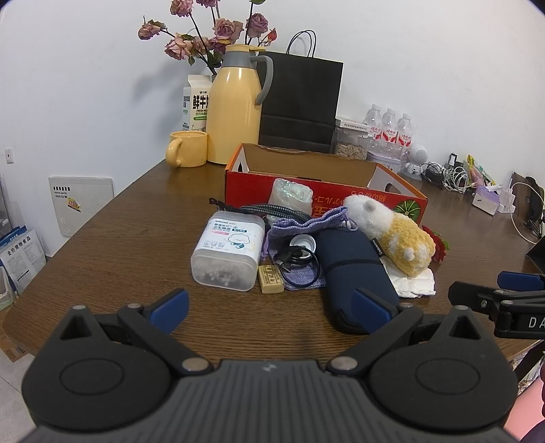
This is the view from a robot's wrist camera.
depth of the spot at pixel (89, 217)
97.1 centimeters, roughly.
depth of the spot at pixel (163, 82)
73.4 centimeters, roughly.
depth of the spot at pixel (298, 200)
30.0 centimeters, roughly.
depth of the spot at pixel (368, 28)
63.3 centimeters, roughly.
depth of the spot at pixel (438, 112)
76.4 centimeters, roughly.
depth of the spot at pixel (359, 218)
29.9 centimeters, roughly.
